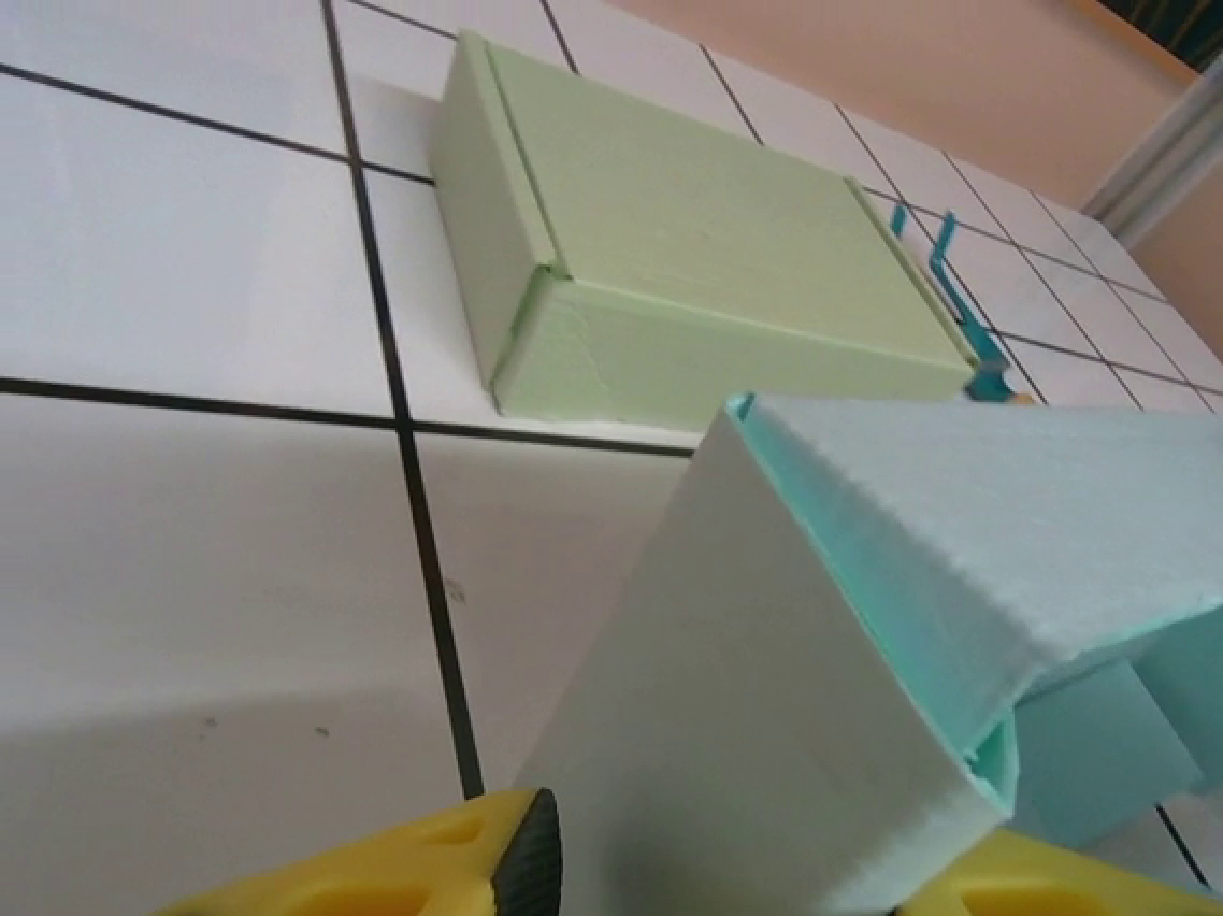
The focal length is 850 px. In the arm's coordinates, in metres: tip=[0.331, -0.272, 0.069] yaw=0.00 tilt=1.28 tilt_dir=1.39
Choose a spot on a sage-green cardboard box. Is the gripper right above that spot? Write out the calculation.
Sage-green cardboard box: at (656, 267)
Spot straight below the gripper: (696, 830)
Error right in the picture ≈ 0.000 m
Error up in the picture ≈ 0.148 m
Picture right, in the arm's axes = (cos(yaw), sin(yaw)) = (cos(0.00), sin(0.00)) = (1.000, 0.000)
Picture up, in the arm's axes = (-sin(yaw), cos(yaw)) = (0.000, 1.000)
Move = error right × picture right + error up × picture up = 0.000 × (1.000, 0.000) + 0.148 × (0.000, 1.000) = (0.000, 0.148) m
New position = tip + move = (0.331, -0.272) + (0.000, 0.148) = (0.331, -0.124) m
Distance to move = √(0.000² + 0.148²) = 0.148 m
Lined up (within 0.02 m)? 0.148 ≥ 0.02, so no
